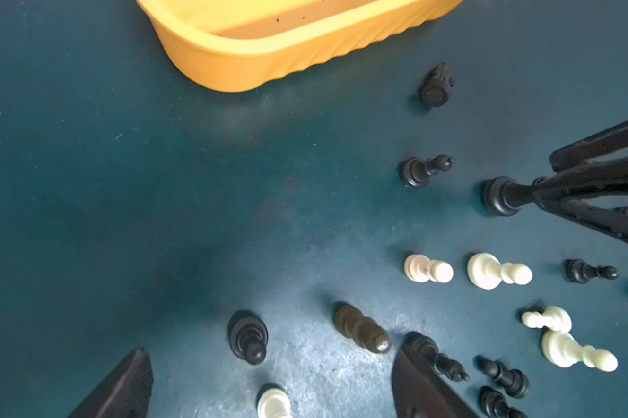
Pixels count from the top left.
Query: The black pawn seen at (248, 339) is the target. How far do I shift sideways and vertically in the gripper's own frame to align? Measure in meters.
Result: left: 0.010 m, down: 0.040 m
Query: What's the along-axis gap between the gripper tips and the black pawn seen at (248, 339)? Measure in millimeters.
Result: 45 mm
